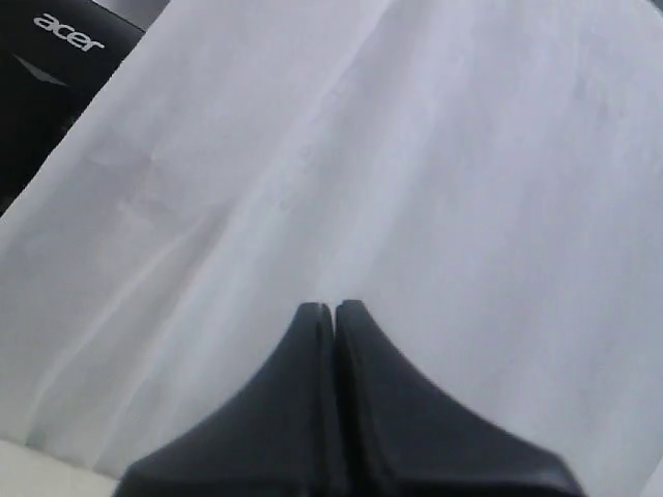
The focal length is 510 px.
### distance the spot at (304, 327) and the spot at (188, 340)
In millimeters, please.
roughly 571 millimeters

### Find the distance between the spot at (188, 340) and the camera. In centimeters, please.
63.2 centimeters or so.

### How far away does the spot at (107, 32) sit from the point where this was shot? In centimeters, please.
The camera is 70.8 centimeters from the spot at (107, 32).

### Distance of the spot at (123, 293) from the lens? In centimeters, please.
I'd estimate 59.8 centimeters.

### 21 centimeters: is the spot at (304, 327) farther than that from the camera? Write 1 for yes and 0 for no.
0

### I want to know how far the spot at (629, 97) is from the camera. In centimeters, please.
83.3 centimeters or so.

